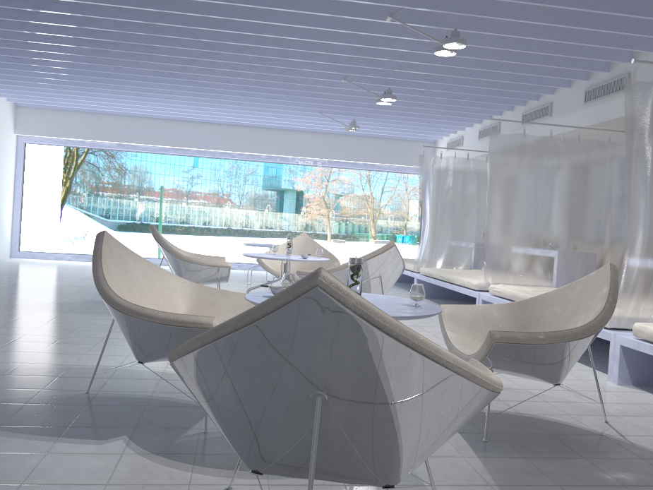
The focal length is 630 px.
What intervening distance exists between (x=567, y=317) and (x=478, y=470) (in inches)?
41.9

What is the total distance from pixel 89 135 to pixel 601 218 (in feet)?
25.9

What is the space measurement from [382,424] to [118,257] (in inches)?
73.7

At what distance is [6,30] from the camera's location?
239 inches

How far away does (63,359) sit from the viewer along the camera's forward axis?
140 inches

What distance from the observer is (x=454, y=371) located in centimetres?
138

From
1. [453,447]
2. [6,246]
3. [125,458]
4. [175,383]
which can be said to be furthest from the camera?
[6,246]

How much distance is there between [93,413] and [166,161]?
10.0 meters

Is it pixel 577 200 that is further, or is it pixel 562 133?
pixel 562 133

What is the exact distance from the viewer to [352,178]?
499 inches

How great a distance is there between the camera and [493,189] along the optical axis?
5.97 meters

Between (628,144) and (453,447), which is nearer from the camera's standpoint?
(453,447)

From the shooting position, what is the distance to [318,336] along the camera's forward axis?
1.30 m

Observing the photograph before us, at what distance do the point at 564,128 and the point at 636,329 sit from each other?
350cm

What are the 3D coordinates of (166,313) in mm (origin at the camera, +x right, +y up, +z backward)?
(-613, -263, -2405)

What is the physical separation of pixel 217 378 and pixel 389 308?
1.13 m

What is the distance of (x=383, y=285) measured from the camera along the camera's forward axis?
206 inches

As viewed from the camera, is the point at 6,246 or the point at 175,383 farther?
the point at 6,246

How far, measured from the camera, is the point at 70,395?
2881 millimetres

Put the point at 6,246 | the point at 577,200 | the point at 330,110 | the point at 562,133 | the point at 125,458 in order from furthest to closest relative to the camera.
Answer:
1. the point at 6,246
2. the point at 330,110
3. the point at 562,133
4. the point at 577,200
5. the point at 125,458

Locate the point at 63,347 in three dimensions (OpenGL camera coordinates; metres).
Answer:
(-1.61, -0.63, -3.85)

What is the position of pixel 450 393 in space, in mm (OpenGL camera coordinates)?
(278, -334, -1410)

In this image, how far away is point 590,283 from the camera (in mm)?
2992
